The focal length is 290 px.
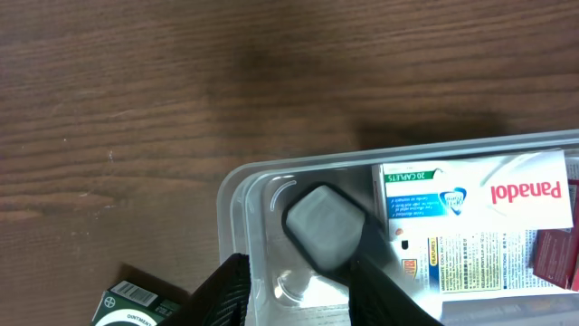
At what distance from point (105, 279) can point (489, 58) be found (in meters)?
0.369

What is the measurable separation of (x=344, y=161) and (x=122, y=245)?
0.194m

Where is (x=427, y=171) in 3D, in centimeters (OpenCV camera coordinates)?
(8.5, 0.5, 18.2)

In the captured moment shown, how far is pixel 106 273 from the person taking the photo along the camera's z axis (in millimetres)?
239

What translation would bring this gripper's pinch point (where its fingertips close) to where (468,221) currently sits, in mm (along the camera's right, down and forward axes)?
(112, 3, 89)

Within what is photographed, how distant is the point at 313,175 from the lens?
0.790 feet

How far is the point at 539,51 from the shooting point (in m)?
0.246

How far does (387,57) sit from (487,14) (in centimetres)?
9.3

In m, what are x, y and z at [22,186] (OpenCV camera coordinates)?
(-0.221, 0.018, 0.238)

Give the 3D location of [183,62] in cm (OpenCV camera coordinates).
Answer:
(-8.9, -8.4, 24.1)

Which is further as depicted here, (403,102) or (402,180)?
(403,102)

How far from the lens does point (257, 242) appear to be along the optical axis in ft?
0.790

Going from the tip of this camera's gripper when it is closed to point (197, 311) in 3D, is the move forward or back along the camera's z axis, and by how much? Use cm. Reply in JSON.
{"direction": "back", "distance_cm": 3.4}

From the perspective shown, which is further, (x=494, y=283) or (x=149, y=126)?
(x=149, y=126)

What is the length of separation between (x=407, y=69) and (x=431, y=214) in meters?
0.127

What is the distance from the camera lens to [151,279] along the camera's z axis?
0.785ft

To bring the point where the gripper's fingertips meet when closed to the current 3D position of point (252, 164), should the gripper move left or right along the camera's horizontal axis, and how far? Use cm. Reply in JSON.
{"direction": "left", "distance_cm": 3.1}

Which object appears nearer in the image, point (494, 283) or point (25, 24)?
point (494, 283)

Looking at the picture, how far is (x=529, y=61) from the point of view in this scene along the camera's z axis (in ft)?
0.807

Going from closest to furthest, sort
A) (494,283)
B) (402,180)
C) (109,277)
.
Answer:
(402,180) < (494,283) < (109,277)

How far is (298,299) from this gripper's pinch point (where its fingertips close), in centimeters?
16.6

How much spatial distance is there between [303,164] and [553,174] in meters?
0.167

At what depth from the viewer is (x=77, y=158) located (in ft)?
0.784

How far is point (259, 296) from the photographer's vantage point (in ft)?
0.790

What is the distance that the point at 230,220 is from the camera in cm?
24.1

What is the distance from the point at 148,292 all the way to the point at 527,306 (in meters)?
0.313

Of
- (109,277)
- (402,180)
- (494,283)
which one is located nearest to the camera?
(402,180)
